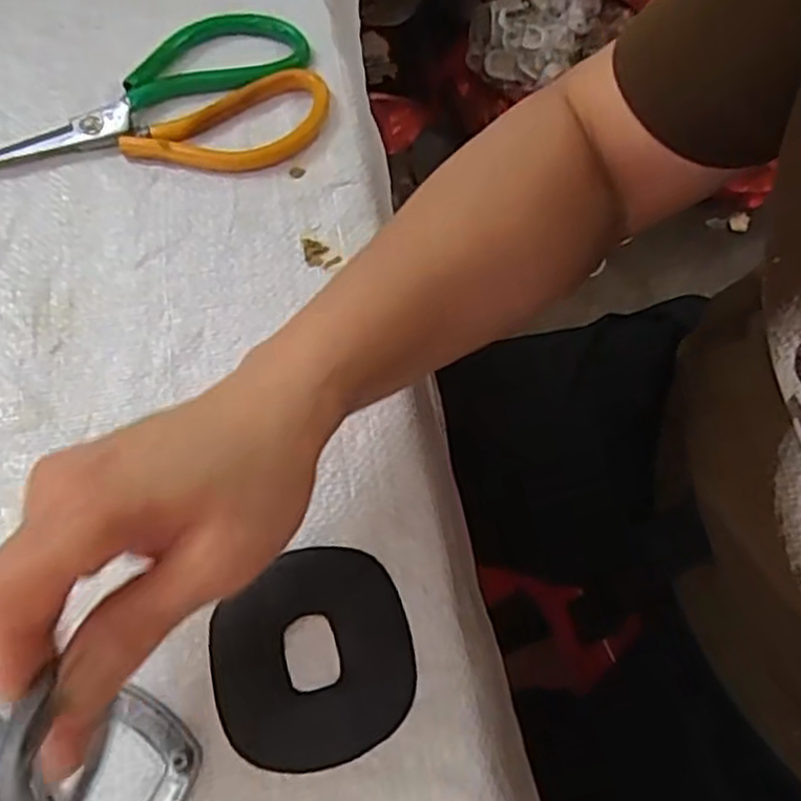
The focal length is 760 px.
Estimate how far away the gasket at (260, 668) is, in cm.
30.1
